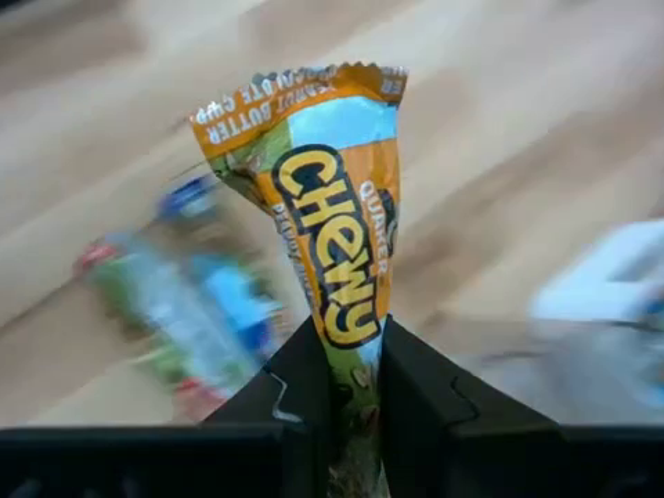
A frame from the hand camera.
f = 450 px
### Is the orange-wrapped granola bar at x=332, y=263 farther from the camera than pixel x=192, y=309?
no

